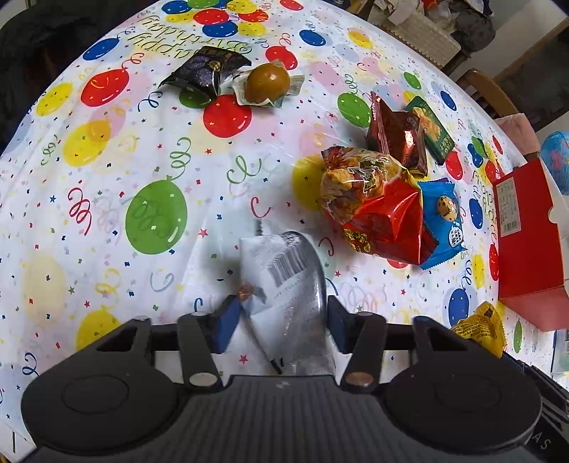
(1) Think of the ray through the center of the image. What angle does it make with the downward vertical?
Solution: 26 deg
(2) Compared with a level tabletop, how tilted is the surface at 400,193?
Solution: 35 deg
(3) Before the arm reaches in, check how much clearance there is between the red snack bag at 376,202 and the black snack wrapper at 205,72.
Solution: 99 mm
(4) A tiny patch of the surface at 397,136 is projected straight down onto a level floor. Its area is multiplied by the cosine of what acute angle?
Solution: 36 deg
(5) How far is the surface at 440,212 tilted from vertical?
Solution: 29 deg
